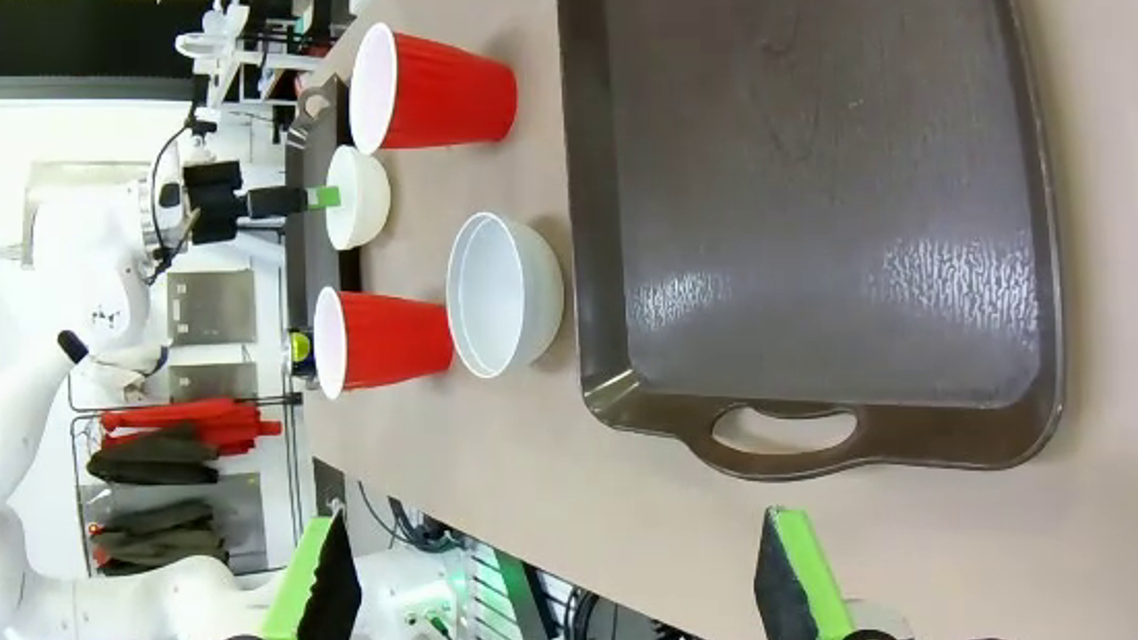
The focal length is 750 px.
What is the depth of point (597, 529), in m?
0.484
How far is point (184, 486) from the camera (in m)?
3.744
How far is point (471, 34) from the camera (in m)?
0.613
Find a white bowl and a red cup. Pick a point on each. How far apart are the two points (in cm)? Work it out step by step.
White bowl: pixel (358, 174), depth ~ 74.7 cm
Red cup: pixel (422, 96), depth ~ 49.9 cm
Gap across the image ~ 10.4 cm
Depth gap = 74.7 - 49.9 = 24.8 cm
Distance = sqrt(gap across the image**2 + depth gap**2) = sqrt(10.4**2 + 24.8**2) = 26.9 cm
